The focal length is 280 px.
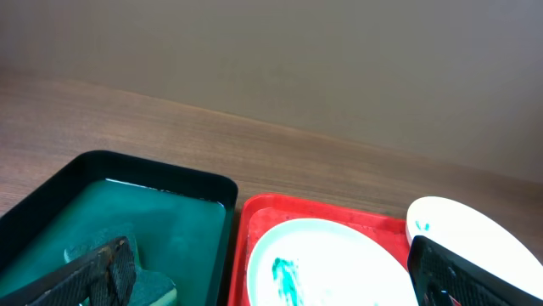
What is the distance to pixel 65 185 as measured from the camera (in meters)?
0.29

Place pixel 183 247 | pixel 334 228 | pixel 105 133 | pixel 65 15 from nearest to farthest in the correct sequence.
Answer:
pixel 183 247 < pixel 334 228 < pixel 105 133 < pixel 65 15

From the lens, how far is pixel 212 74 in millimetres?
567

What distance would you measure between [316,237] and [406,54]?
1.430 feet

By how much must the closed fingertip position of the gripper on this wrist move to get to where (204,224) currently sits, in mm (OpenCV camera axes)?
(-78, 48, 222)

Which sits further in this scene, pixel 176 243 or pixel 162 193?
pixel 162 193

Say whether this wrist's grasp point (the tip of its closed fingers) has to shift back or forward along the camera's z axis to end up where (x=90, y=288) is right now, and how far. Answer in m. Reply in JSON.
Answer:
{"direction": "back", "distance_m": 0.022}

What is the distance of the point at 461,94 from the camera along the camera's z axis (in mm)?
604

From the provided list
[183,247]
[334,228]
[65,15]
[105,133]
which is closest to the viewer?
[183,247]

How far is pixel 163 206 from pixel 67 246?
3.80 inches

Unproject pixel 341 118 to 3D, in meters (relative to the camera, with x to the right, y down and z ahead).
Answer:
(0.157, -0.080, 0.626)

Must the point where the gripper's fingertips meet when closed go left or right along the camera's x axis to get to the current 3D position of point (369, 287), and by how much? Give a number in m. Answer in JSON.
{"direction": "right", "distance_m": 0.106}

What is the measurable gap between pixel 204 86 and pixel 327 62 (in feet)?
0.85

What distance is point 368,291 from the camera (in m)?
0.29

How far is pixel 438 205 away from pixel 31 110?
652 millimetres

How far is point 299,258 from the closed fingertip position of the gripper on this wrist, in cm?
23.0

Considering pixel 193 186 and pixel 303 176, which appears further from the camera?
pixel 303 176

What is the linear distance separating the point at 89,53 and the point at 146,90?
12.1 centimetres

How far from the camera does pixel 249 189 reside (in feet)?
1.31

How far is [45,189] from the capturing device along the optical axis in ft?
0.86

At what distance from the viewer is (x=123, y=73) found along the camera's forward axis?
56.0 centimetres

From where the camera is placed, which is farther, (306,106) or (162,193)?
(306,106)

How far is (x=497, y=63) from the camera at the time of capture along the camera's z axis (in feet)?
1.88

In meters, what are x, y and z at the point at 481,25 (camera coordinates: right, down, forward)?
(0.409, -0.250, 0.533)

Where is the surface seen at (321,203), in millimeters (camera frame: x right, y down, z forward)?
(68, 69, 381)

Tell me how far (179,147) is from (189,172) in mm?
128

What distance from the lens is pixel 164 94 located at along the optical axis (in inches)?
23.06
